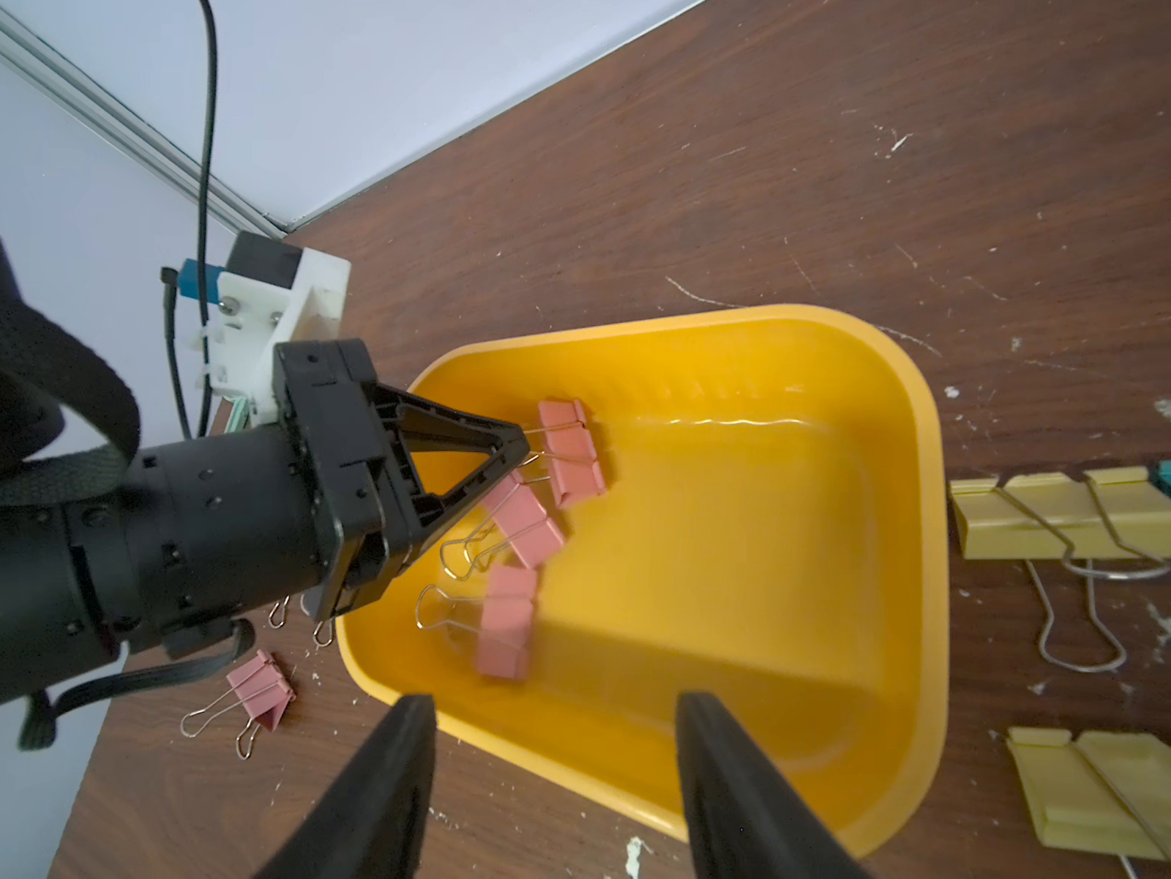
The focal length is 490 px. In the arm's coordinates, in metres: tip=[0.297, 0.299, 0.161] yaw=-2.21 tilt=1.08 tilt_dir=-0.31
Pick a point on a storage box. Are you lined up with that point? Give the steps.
Storage box: at (759, 579)
Spot straight below the gripper: (713, 739)
Offset right in the image ≈ 0.029 m
Offset up in the image ≈ 0.056 m
Image right, in the arm's axes = (cos(yaw), sin(yaw)) = (cos(-2.21), sin(-2.21)) = (-0.597, -0.803)
Image up, in the arm's axes = (-sin(yaw), cos(yaw)) = (0.803, -0.597)
Move = offset right × image right + offset up × image up = 0.029 × (-0.597, -0.803) + 0.056 × (0.803, -0.597) = (0.028, -0.057) m
Goal = tip + move = (0.297, 0.299) + (0.028, -0.057) = (0.325, 0.242) m
Length of the move = √(0.028² + (-0.057)²) = 0.064 m
Lined up (within 0.02 m)? 0.064 ≥ 0.02, so no
